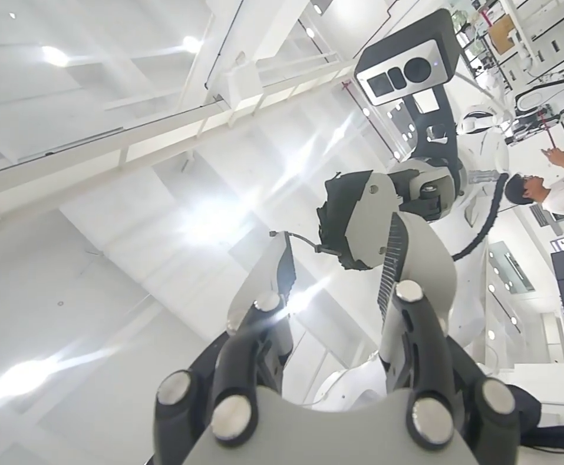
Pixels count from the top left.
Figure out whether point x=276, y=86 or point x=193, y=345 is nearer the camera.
point x=193, y=345
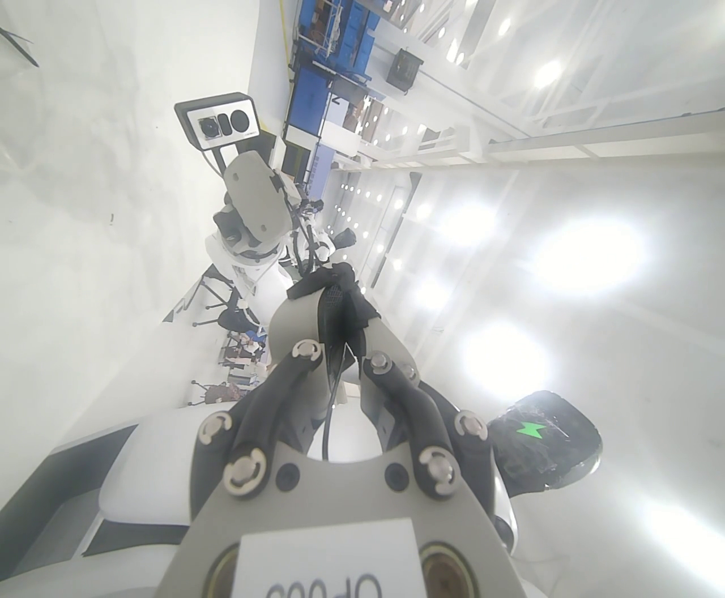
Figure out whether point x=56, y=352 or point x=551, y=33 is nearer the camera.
point x=56, y=352
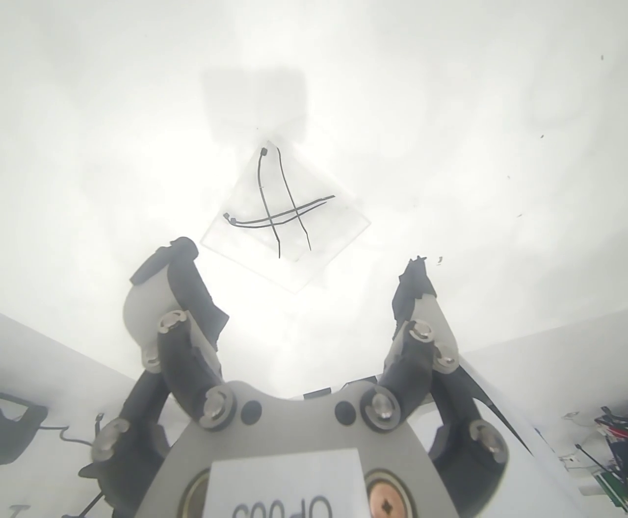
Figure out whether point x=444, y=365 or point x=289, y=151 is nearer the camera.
point x=444, y=365
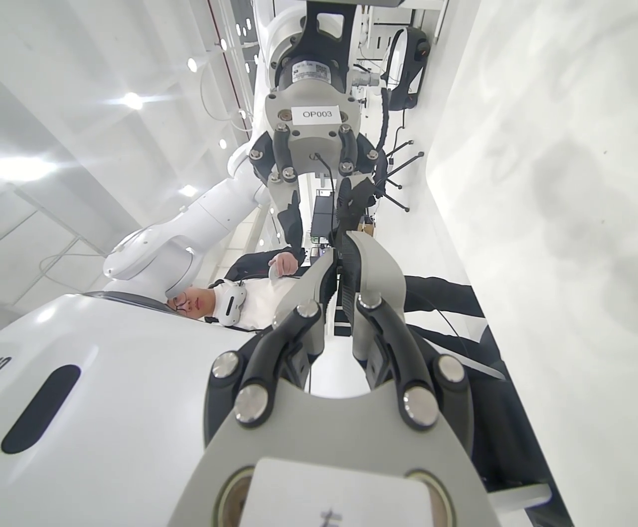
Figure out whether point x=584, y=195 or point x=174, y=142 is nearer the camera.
point x=584, y=195
